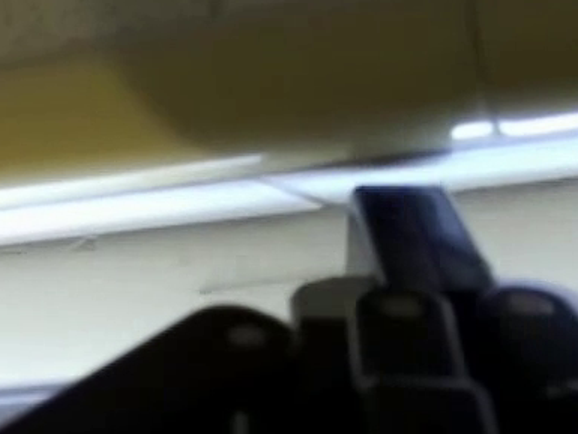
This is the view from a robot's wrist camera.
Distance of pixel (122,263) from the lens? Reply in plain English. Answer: Around 8.8 inches.
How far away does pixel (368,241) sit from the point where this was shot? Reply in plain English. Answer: It's roughly 6.0 inches from the lens.
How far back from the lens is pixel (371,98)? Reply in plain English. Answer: Around 5.8 inches.
